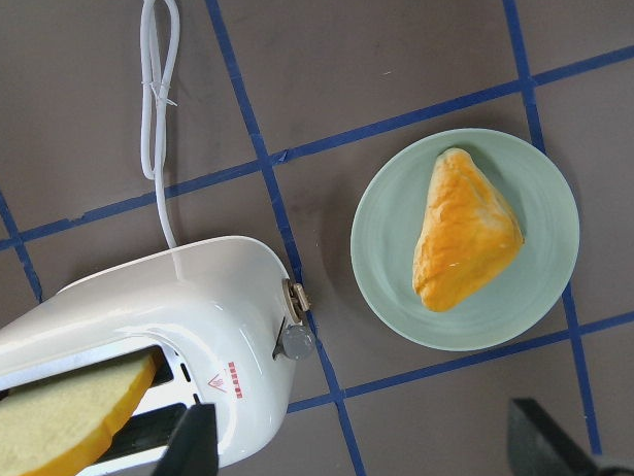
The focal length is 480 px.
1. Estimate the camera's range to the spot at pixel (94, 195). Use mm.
442
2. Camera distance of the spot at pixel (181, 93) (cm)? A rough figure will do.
42
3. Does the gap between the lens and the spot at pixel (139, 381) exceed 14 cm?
Yes.
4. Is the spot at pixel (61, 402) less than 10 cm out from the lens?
No.
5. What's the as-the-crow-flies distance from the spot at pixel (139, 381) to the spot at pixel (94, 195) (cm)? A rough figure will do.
22
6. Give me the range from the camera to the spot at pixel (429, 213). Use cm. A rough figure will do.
40
